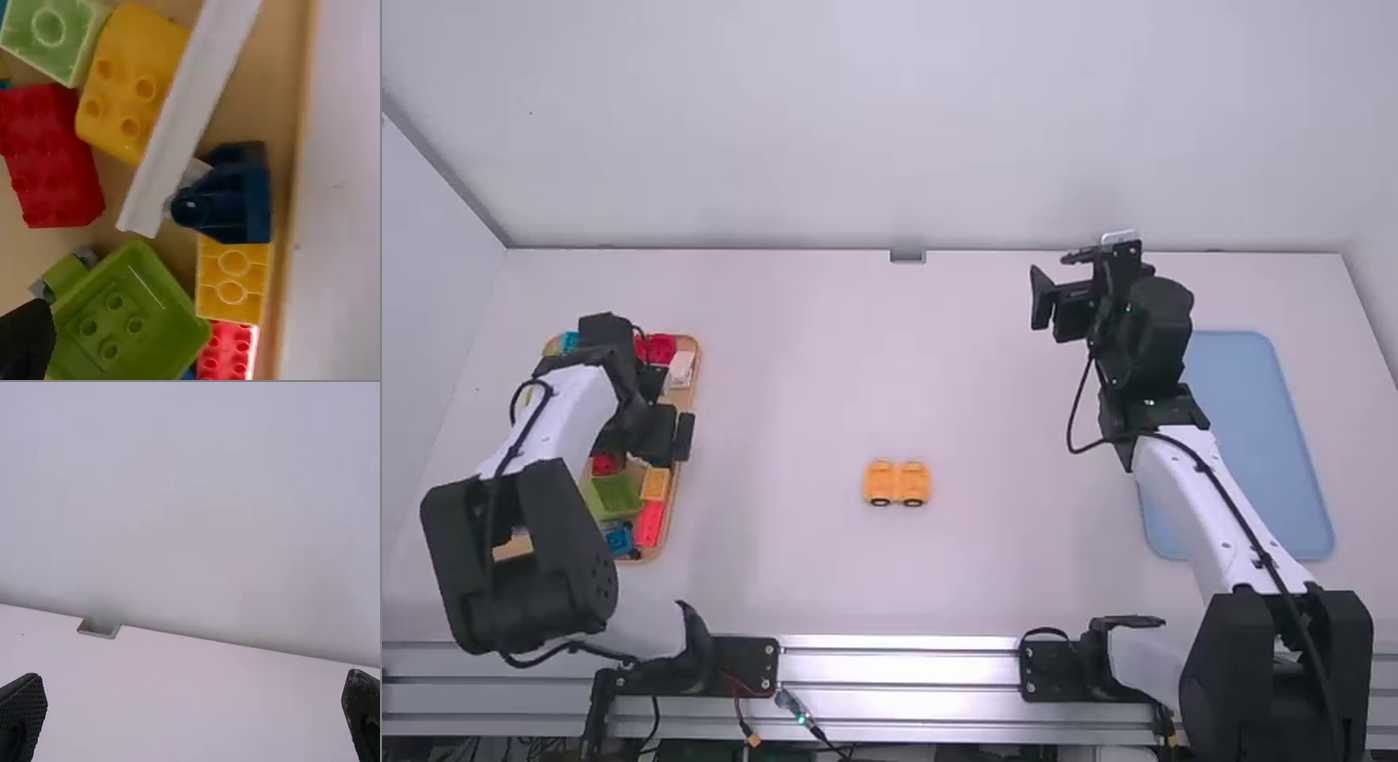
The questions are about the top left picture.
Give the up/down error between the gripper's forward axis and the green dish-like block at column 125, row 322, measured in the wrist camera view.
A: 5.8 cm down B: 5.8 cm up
A
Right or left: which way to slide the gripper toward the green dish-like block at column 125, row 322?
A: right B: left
B
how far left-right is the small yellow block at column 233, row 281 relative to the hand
0.4 cm right
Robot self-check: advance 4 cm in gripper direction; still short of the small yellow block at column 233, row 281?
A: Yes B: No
A
